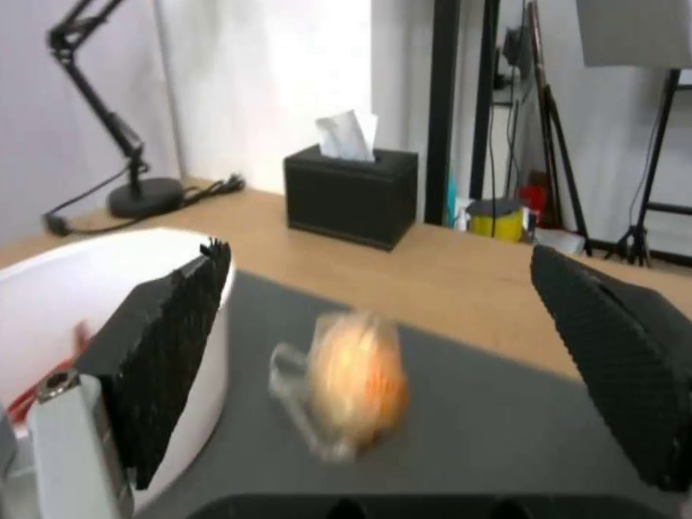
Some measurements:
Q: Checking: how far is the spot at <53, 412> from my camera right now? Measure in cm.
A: 6.5 centimetres
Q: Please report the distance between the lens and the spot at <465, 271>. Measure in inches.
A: 20.5 inches
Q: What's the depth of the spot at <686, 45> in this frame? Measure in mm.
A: 1145 millimetres
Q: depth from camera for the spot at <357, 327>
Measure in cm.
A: 29.9 centimetres
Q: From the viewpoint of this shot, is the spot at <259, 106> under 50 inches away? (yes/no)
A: Yes
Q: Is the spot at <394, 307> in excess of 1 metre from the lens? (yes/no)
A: No
